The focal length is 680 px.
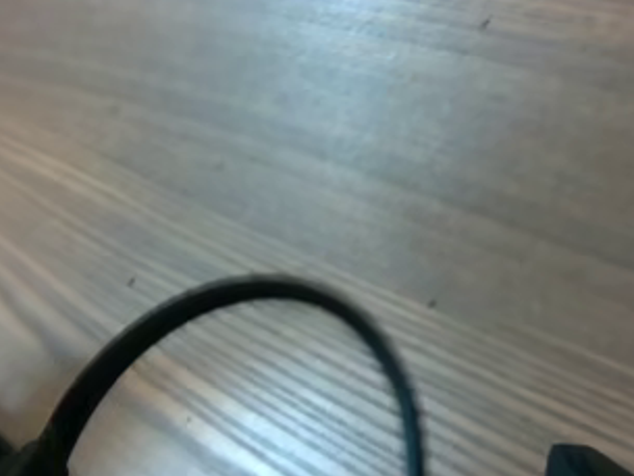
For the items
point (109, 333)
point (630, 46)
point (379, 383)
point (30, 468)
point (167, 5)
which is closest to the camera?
point (30, 468)

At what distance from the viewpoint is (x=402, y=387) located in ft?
1.046

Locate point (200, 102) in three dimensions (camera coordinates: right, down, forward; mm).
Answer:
(-66, -77, 383)

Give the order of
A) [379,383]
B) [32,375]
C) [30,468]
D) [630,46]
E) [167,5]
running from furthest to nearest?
[32,375], [167,5], [379,383], [630,46], [30,468]

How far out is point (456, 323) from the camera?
11.89 inches

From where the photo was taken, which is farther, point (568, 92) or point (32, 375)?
point (32, 375)

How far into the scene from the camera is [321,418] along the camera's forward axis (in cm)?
34.5

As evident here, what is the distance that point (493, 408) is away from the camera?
0.966 ft

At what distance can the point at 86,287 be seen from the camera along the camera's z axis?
1.465ft

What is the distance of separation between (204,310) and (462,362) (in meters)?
0.155

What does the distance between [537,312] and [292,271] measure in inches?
4.98

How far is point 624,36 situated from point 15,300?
1.410ft

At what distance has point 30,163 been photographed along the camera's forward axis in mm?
476

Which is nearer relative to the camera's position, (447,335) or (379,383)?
(447,335)

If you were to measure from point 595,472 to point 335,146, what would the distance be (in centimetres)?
26.2

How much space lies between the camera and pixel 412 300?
314 millimetres

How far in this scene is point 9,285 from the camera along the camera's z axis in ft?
1.629

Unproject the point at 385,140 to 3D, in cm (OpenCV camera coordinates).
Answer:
(3.3, -4.6, 31.9)

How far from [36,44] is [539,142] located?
0.359m

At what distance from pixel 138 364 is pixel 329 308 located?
0.149m

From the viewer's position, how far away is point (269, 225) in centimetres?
35.9

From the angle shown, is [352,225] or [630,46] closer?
[630,46]

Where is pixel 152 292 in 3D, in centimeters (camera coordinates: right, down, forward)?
(-10.0, 3.3, 41.1)
